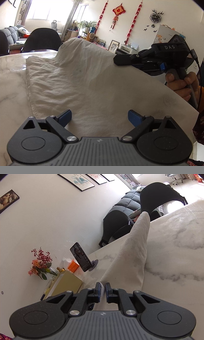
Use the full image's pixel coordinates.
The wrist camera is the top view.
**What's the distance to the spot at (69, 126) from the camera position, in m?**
0.133 m.

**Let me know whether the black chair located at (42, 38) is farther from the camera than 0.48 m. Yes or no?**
Yes.

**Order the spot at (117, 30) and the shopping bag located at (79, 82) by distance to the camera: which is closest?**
The shopping bag located at (79, 82).

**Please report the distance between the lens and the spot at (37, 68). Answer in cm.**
21.8 cm.

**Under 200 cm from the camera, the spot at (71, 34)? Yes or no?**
No.

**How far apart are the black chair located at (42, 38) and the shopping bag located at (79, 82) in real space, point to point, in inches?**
37.7 in.

